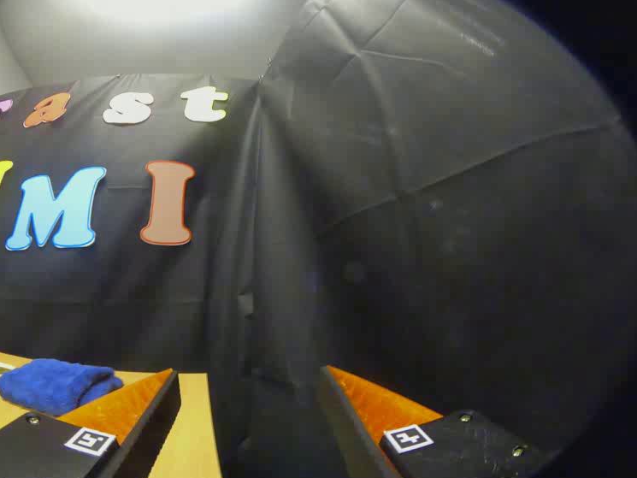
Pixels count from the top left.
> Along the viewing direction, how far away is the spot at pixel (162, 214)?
It's roughly 61.6 cm from the lens.
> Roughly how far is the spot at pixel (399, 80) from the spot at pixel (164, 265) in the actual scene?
Just about 76.3 cm.
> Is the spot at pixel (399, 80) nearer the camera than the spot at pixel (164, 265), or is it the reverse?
The spot at pixel (399, 80), it seems.
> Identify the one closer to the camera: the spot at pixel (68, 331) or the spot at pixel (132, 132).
the spot at pixel (68, 331)
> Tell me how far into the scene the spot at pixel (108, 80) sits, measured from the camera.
The camera is 51.2 cm from the spot at pixel (108, 80).
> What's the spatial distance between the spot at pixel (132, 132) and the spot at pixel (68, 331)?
My estimate is 65.6 cm.
